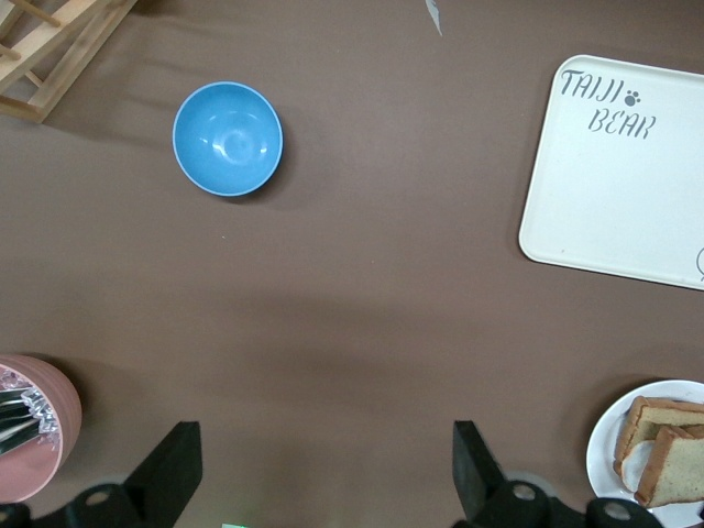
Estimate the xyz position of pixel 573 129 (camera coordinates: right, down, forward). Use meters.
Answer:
(0.283, -0.181, 0.549)

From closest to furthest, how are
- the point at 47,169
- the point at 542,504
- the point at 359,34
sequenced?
the point at 542,504 → the point at 359,34 → the point at 47,169

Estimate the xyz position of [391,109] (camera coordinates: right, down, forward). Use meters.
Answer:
(0.046, -0.208, 0.554)

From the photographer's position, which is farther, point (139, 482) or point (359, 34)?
point (359, 34)

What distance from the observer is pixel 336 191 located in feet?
1.874

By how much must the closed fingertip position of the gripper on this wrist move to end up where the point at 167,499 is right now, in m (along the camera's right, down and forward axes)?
(-0.045, 0.005, -0.041)

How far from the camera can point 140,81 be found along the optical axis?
558mm

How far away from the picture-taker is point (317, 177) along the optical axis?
56.9 centimetres

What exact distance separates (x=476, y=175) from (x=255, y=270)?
325 mm

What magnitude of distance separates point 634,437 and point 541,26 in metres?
0.553

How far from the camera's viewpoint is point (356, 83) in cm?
55.1

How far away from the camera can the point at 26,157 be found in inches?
22.67

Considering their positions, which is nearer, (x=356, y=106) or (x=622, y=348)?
(x=356, y=106)

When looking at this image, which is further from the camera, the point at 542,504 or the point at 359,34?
the point at 359,34

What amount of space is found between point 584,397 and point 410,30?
1.820 feet

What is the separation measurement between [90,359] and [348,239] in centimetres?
41.4

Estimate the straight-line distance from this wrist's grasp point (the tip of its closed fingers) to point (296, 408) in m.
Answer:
0.479

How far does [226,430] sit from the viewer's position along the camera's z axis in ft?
2.047

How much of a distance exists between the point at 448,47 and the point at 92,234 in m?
0.540

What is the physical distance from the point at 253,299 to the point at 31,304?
32.2 centimetres

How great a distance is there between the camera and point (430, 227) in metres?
0.575

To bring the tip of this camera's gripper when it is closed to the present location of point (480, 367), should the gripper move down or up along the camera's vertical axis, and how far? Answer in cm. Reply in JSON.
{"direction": "down", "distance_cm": 7.7}

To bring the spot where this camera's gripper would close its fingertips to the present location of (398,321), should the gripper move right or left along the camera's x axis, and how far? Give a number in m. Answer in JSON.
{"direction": "right", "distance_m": 0.071}

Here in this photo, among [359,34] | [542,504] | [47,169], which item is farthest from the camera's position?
[47,169]

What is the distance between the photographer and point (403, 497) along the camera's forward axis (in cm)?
63.1

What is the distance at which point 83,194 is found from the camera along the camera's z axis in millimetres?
581

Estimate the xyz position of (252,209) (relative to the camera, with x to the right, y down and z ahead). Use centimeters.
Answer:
(-14.0, -8.1, 57.8)
